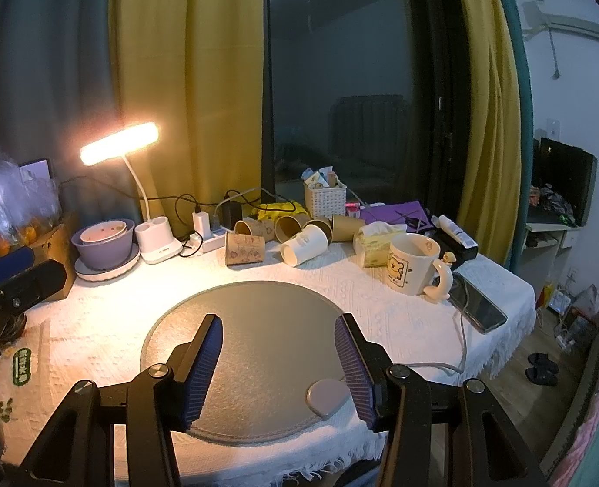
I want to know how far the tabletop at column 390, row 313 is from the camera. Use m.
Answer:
Approx. 0.416 m
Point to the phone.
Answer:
column 482, row 308
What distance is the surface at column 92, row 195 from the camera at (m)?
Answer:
Approx. 0.524 m
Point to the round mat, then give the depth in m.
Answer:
column 255, row 326, 0.387 m
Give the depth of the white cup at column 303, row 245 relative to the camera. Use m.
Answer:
Approx. 0.541 m
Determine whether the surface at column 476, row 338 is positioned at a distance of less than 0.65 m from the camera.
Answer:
Yes
